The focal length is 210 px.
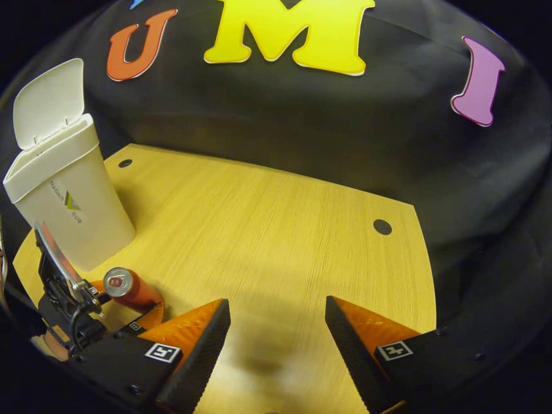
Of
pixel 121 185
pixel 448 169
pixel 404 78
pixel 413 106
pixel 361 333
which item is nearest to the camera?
pixel 361 333

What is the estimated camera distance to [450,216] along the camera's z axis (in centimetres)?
48.1

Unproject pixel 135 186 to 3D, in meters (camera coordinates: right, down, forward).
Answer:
(-0.404, -0.068, 0.485)

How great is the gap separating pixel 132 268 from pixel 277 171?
1.541ft

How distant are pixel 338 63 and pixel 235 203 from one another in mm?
419

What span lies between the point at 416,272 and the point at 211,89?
2.235 ft

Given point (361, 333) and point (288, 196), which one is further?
point (288, 196)

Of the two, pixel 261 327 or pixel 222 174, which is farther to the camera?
pixel 222 174

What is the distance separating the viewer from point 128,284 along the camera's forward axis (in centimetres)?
18.5

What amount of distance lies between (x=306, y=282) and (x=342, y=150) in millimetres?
350

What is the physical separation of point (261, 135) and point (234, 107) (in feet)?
0.35

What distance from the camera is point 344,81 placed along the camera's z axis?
320 mm

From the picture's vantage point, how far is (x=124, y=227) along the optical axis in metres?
0.33

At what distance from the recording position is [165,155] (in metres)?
0.62

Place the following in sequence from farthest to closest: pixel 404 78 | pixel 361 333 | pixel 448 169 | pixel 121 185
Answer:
pixel 121 185 > pixel 448 169 > pixel 404 78 > pixel 361 333

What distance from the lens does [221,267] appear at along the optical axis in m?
0.35

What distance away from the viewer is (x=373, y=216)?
1.590 ft

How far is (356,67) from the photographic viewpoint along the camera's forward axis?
28.9cm

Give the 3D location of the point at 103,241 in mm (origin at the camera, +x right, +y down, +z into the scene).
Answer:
(-335, 73, 287)

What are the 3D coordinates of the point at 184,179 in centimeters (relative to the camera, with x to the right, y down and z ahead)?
(-25.4, -8.9, 52.7)

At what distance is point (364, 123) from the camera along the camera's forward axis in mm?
384

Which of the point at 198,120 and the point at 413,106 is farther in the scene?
the point at 198,120

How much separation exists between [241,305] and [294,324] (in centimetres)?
9.3
